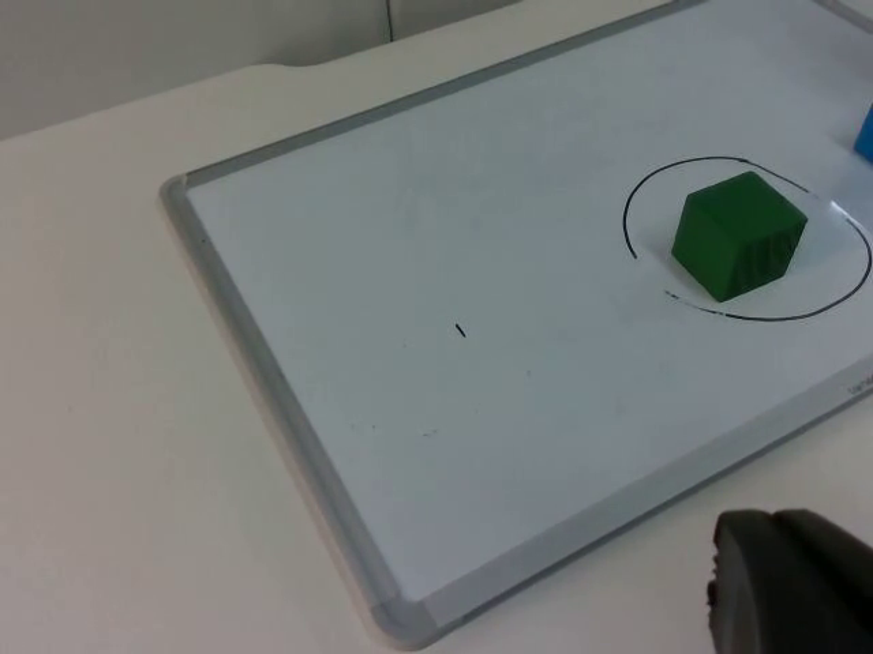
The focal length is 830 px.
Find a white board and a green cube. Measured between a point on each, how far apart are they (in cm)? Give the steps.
White board: pixel (489, 448), depth ~ 45.2 cm
Green cube: pixel (741, 230), depth ~ 47.8 cm
Gap across the image ~ 18.9 cm
Depth gap = 47.8 - 45.2 = 2.6 cm
Total distance = sqrt(gap across the image**2 + depth gap**2) = sqrt(18.9**2 + 2.6**2) = 19.1 cm
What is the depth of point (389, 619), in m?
0.39
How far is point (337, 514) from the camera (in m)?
0.43
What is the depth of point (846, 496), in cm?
42.7
